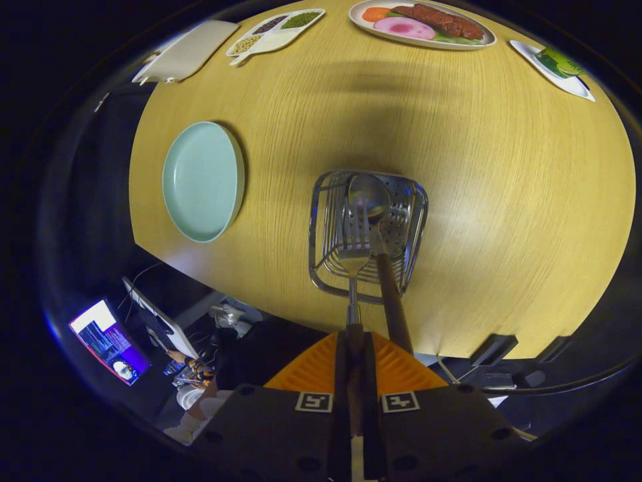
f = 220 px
- depth at the surface at 172,228: 39.3cm
- depth at the surface at 340,324: 31.4cm
- depth at the surface at 374,355: 9.9cm
- depth at the surface at 396,143: 20.2cm
- depth at the surface at 432,100: 16.8cm
- depth at the surface at 501,215: 18.2cm
- the surface at 307,195 distance to camera: 26.1cm
